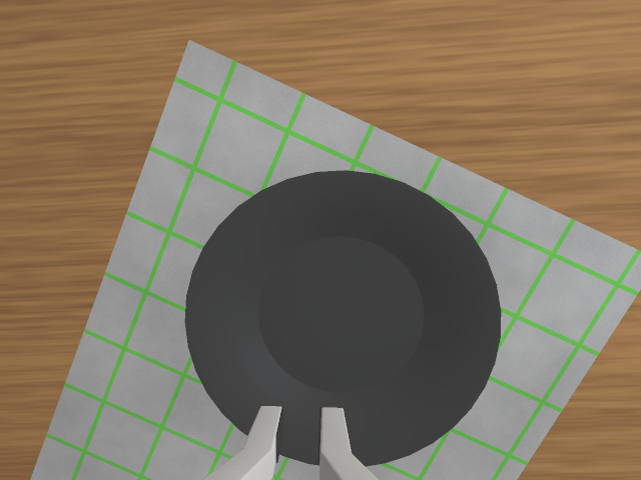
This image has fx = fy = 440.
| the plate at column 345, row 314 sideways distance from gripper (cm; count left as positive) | -2 |
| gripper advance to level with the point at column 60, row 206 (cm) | 7 |
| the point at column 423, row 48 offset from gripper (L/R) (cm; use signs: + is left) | -6 |
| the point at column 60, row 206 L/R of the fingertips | left |
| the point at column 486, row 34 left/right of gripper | right |
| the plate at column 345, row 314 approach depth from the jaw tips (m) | 0.06 |
